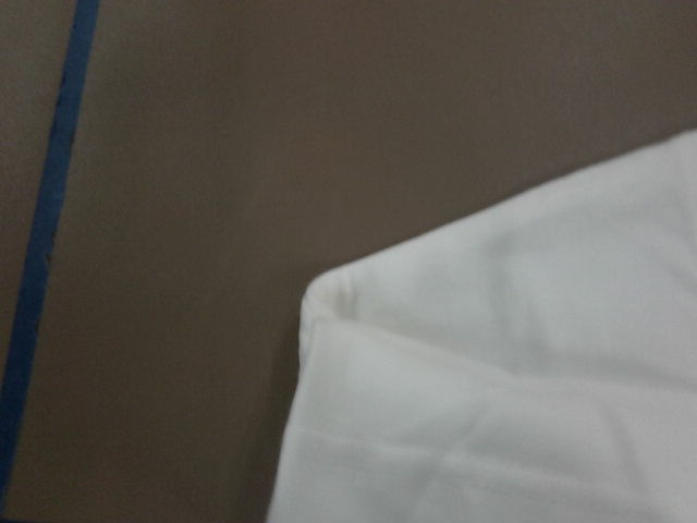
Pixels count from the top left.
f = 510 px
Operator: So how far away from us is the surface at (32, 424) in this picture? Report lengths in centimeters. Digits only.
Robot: 18.5
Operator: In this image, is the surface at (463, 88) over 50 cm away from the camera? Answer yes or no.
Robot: No
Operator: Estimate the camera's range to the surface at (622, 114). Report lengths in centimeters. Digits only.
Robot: 20.1
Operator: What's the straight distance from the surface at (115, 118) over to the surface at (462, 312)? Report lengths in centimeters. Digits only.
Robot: 16.5
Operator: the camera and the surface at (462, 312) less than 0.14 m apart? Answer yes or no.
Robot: No
